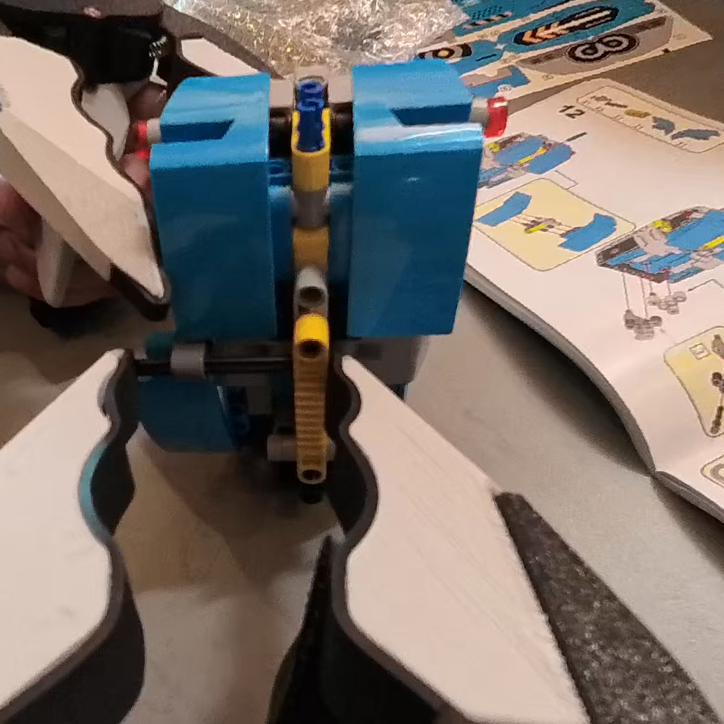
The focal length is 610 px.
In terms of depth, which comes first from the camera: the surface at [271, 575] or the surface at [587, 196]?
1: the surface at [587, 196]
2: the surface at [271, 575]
2
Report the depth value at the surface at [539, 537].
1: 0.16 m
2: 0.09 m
2
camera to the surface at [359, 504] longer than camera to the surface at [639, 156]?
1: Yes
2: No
2
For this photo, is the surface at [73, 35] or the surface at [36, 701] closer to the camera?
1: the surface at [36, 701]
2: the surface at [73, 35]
1
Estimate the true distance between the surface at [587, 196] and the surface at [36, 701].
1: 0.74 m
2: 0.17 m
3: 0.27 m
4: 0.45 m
3
